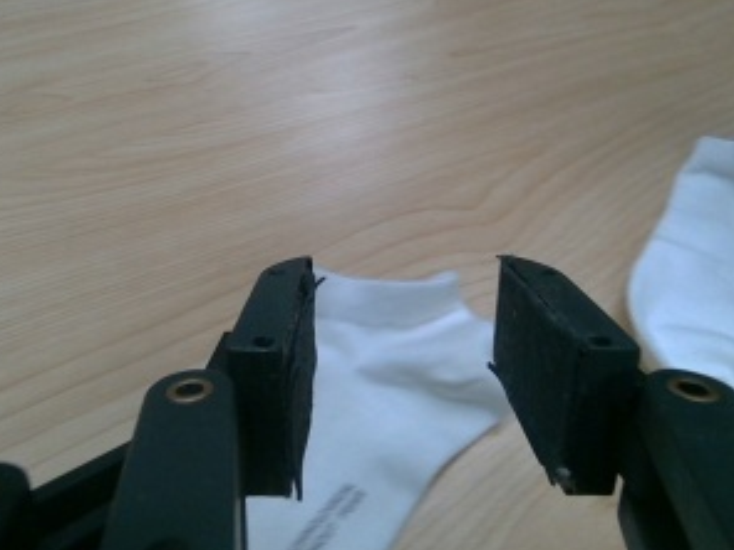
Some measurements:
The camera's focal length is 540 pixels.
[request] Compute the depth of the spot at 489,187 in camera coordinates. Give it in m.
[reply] 0.251 meters or so.
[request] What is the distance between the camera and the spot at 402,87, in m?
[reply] The depth is 0.294 meters.
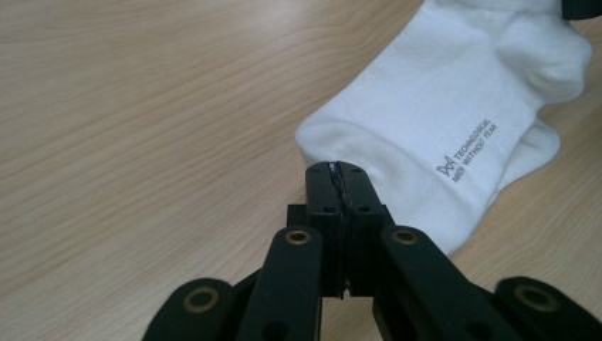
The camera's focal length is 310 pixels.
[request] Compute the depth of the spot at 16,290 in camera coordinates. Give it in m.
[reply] 0.143 meters or so.
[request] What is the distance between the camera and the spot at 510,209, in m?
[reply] The depth is 0.175 meters.
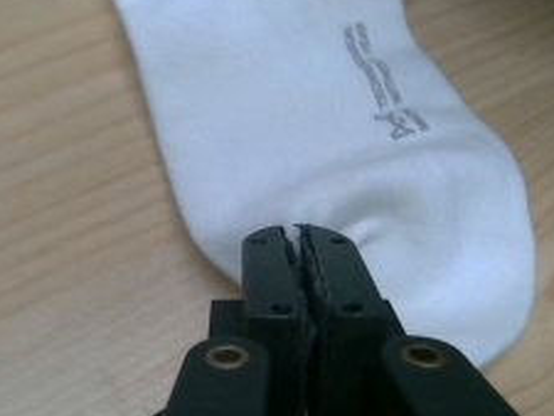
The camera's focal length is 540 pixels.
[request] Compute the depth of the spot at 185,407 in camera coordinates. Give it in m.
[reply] 0.060 meters or so.
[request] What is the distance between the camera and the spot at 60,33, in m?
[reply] The depth is 0.152 meters.
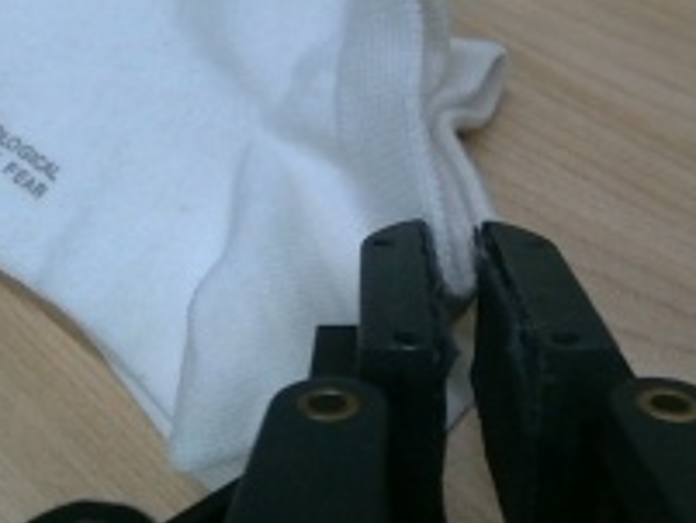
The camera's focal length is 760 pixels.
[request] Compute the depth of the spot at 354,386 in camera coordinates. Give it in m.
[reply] 0.073 meters or so.
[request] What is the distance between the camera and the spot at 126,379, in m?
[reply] The depth is 0.115 meters.
